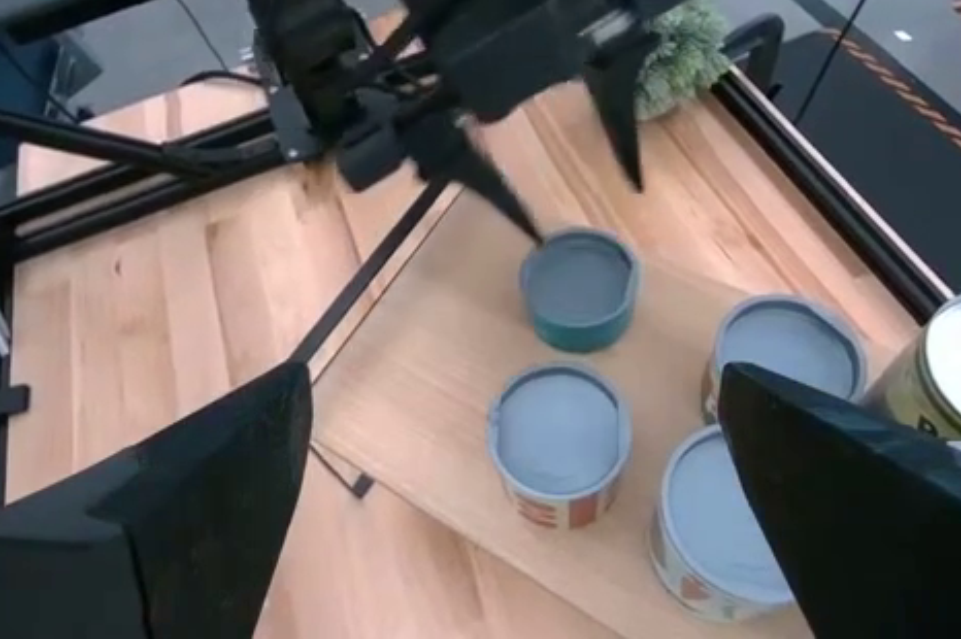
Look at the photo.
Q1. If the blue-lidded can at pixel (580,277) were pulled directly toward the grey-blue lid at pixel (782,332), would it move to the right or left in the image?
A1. right

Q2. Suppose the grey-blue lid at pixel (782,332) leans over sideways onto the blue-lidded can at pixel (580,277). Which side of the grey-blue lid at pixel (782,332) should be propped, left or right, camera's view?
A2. left

